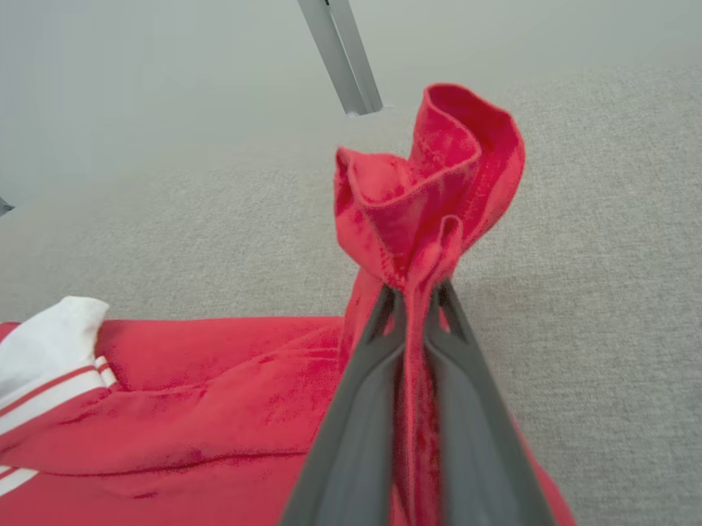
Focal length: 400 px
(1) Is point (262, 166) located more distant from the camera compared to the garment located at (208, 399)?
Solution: yes
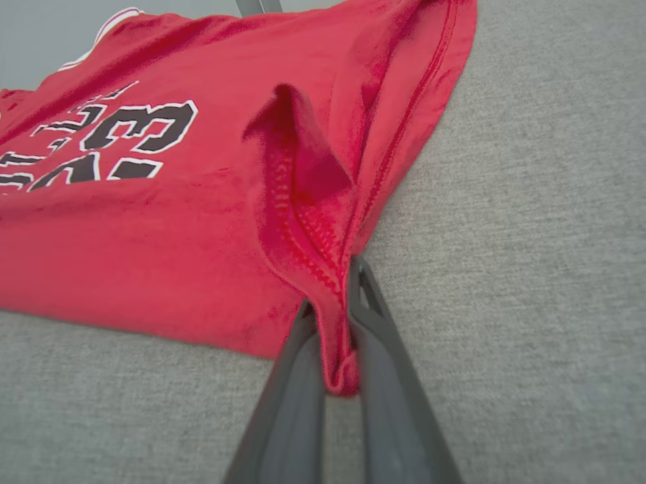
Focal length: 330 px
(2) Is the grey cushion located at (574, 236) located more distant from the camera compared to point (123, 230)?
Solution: no
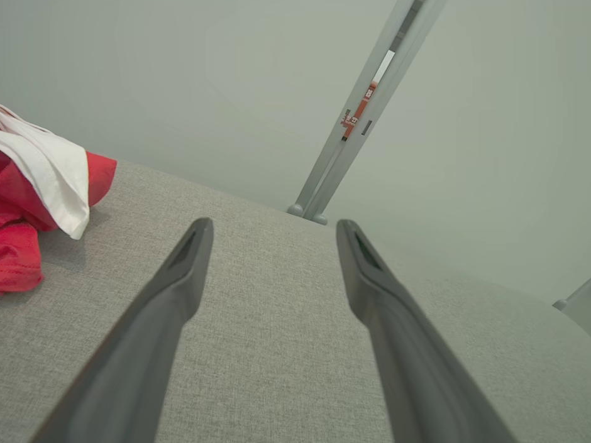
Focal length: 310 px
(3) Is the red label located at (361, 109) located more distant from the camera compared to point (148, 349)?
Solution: yes
